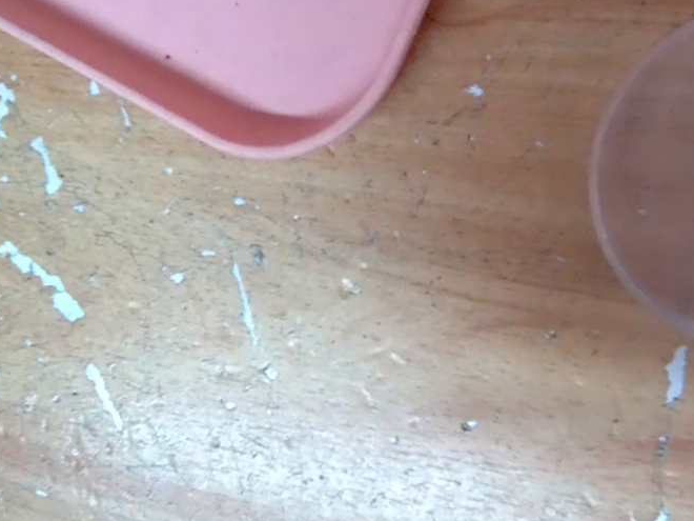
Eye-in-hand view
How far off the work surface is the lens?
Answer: 6.5 inches
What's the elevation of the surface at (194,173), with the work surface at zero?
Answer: 0.0 inches
